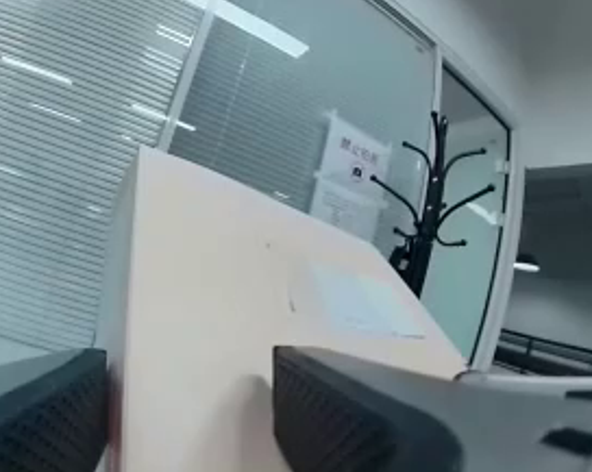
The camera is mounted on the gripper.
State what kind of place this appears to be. It appears to be an indoor office space with glass partitions.
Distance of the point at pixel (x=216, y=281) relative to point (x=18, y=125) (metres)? 0.826 m
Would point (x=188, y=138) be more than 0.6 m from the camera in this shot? yes
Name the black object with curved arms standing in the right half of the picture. A coat stand
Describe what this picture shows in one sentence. Dark-padded gripper fingers are next to a large pale box-shaped object, with a glass wall, blinds and a black coat stand behind it.
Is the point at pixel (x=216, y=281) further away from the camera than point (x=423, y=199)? no
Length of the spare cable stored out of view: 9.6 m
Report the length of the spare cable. The spare cable is 9.6 m long.
